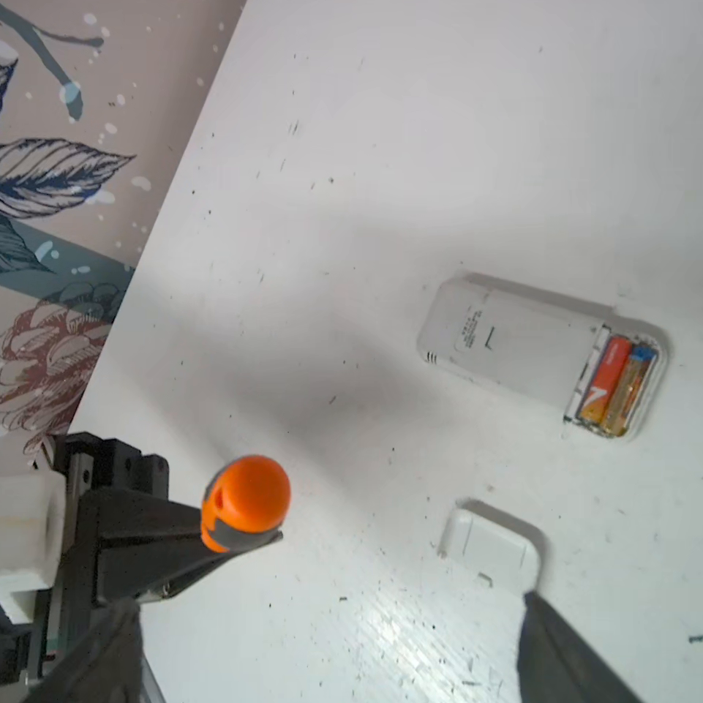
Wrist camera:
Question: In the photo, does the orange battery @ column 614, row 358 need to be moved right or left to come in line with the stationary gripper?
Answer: Left

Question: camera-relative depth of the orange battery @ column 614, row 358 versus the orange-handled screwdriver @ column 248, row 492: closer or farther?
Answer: Farther

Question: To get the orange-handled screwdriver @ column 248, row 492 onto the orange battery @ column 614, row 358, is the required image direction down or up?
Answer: Up

